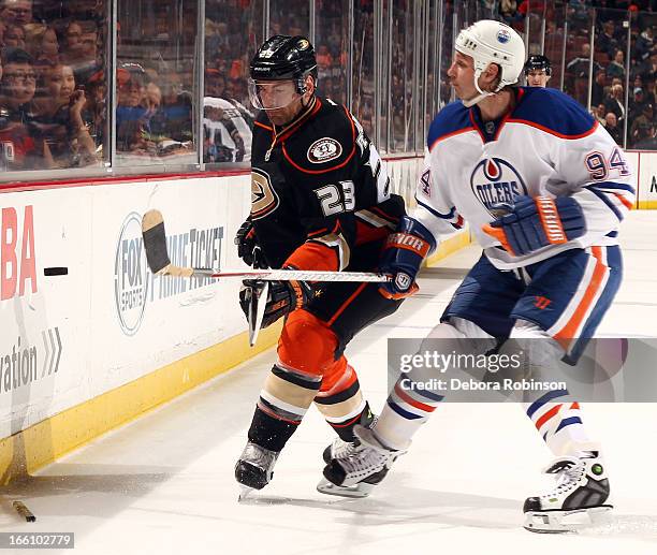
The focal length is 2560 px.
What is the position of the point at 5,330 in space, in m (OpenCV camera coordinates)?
(-0.86, 0.14, 6.80)

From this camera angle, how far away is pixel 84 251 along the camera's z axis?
7867 mm

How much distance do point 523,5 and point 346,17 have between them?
13725 millimetres

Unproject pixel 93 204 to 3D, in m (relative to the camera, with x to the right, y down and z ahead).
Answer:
(-0.74, -0.23, 8.02)

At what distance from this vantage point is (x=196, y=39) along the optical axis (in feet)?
35.8

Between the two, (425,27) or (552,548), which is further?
(425,27)

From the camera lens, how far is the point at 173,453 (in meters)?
7.75

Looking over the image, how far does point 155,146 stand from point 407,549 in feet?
13.8

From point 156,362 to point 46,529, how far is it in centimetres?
312

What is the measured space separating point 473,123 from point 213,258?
14.4ft

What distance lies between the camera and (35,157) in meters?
7.72

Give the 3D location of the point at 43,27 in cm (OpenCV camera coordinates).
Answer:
(-87, -76, 781)

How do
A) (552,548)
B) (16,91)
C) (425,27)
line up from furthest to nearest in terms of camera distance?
1. (425,27)
2. (16,91)
3. (552,548)

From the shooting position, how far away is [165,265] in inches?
253

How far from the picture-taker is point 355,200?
663 cm

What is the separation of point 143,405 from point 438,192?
259cm

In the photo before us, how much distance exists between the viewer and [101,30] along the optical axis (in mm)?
8657

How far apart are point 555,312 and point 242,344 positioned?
17.2 feet

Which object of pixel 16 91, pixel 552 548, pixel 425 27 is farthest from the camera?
pixel 425 27

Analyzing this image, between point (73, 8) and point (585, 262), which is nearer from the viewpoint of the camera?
point (585, 262)

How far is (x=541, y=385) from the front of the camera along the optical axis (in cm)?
615

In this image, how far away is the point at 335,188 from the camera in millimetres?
6393

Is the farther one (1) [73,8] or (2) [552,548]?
(1) [73,8]
